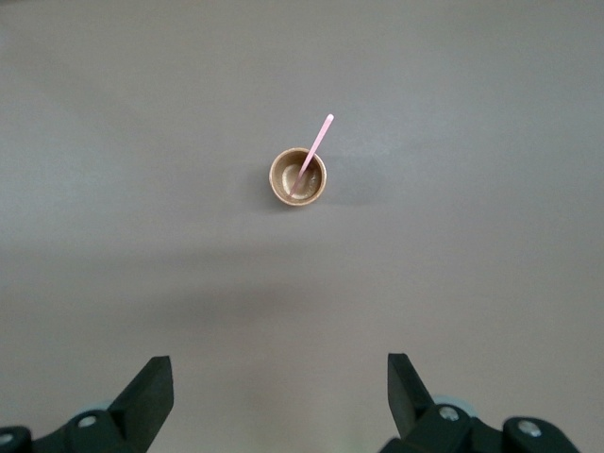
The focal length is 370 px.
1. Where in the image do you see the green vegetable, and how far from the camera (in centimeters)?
No green vegetable in view, so I can't say.
2. Find the depth of the spot at pixel 213,377. [centimeters]
68.0 centimetres
3. How far is the spot at pixel 58,75 from where the picture was taken in centimeters?
62.8 centimetres
4. Find an orange-brown cup and give the pixel.
299,178
